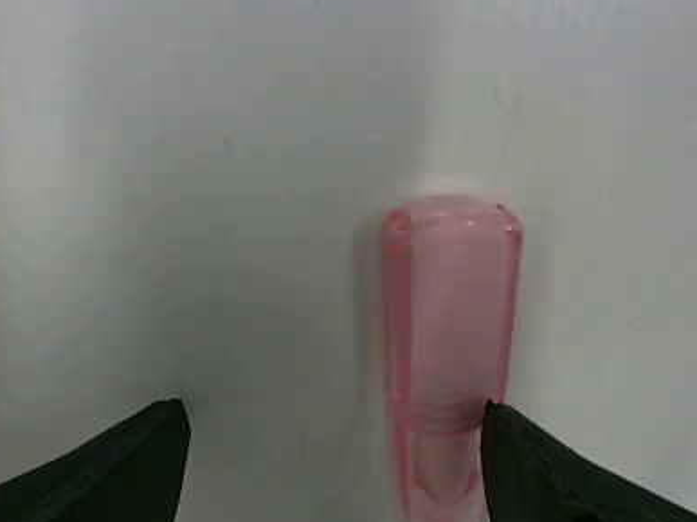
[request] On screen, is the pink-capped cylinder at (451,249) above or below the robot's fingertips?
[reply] Above
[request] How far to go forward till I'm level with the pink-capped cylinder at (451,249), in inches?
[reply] Roughly 0.6 in
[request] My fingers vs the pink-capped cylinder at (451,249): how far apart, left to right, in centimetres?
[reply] Right: 2.4 cm
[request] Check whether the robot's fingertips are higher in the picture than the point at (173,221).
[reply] No
